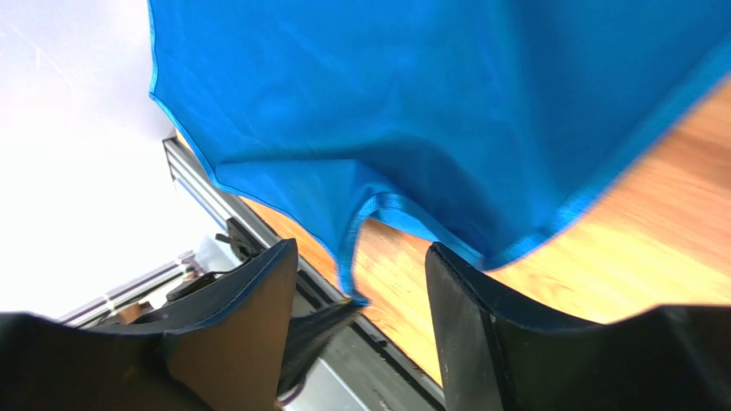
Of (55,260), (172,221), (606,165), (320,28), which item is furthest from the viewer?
(172,221)

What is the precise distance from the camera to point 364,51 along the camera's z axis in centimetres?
22.8

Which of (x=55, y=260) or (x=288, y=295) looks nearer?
(x=288, y=295)

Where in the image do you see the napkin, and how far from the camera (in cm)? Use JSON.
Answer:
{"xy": [429, 103], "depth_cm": 21.0}

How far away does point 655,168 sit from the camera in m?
0.146

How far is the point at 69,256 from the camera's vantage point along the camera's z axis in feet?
1.940

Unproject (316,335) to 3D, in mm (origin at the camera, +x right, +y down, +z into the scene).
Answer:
(-29, 85, 238)

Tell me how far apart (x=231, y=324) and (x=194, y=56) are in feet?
1.331

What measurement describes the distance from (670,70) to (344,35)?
17.1 cm

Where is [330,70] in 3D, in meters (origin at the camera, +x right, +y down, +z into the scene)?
(-0.021, -0.094, 0.257)

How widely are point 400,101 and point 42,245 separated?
0.617 metres

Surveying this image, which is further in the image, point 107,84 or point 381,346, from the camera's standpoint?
point 107,84

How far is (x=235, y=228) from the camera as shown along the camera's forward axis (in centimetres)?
50.6

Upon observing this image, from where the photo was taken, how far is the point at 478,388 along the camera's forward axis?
0.254 feet

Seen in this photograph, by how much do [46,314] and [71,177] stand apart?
26.5cm

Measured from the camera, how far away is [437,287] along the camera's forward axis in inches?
4.67

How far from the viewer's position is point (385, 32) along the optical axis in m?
0.211

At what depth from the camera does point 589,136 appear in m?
0.158
